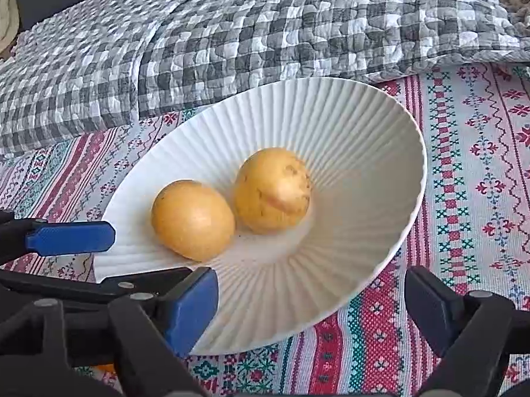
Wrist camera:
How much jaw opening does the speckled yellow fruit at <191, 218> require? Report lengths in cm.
4.9 cm
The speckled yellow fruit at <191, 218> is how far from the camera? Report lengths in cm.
23.7 cm
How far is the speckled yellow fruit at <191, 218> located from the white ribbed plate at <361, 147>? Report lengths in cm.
11.0 cm
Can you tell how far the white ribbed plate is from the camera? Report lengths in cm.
26.8 cm
